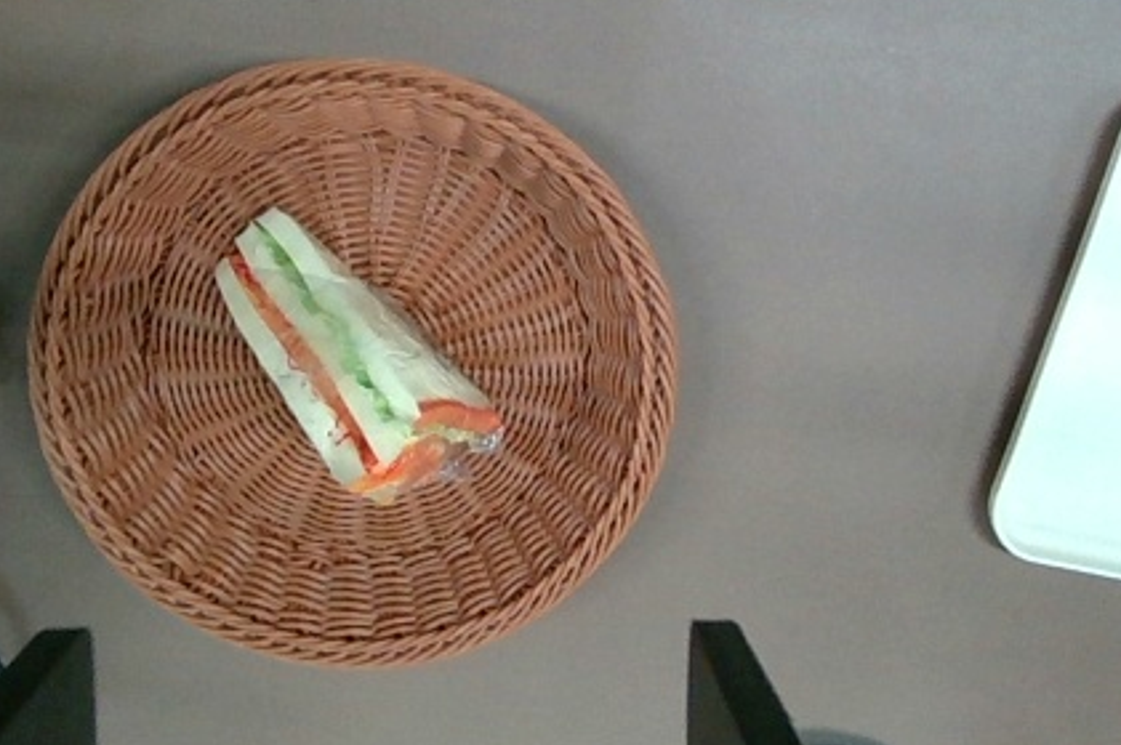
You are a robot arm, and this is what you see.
Do you know how wide the basket is? Give it in cm. 29.1 cm
How far away does the basket sit from the point where this was shot? Give it in cm. 49.7 cm
